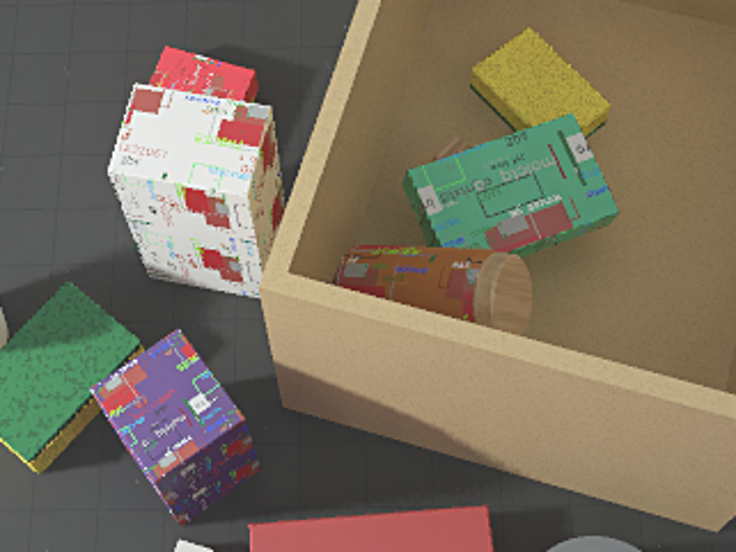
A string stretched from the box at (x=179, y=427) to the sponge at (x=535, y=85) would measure 38.1 cm.
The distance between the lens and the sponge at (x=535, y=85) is 100.2 cm.
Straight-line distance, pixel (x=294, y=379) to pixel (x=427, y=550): 13.8 cm.
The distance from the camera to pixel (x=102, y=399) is 81.6 cm.
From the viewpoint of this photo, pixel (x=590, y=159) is 95.0 cm away.
